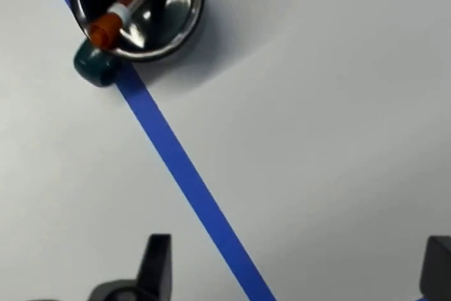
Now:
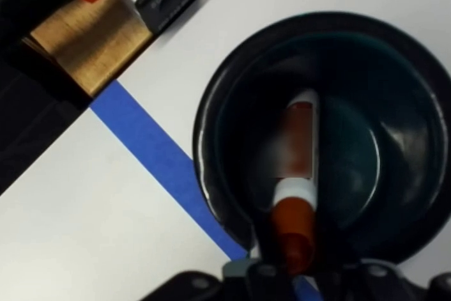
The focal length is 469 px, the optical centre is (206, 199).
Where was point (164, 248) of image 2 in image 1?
[61, 41]
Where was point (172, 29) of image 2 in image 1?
out of view
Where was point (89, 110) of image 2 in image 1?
out of view
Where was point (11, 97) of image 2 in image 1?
out of view
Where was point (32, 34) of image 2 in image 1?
out of view
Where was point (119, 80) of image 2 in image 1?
out of view
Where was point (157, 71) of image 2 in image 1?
out of view
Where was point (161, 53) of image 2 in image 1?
out of view
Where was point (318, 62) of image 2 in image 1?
out of view
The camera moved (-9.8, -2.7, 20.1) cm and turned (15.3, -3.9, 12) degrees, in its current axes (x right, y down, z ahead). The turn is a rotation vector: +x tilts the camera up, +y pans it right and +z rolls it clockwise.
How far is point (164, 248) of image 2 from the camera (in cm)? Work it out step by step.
In image 1: (61, 41)
Lens distortion: small
Corrected for the turn = (61, 41) rotated by (-15.3, 3.9, -12) degrees = (86, 200)
Shift in x = 86 − 164 = -78 px
Pixels from centre = 86 − 206 = -120 px
Depth = (focal length × move right − pixels from centre × move ahead) ÷ shift = (469 × (-9.8) − (-120) × 20.1) ÷ (-78) = (-4596.2 − (-2412)) ÷ (-78) = -2184.2 ÷ (-78) = 28.0 cm
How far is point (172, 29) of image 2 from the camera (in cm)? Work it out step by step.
In image 1: out of view, so can't triangulate
Estimated depth ≈ 27.9 cm
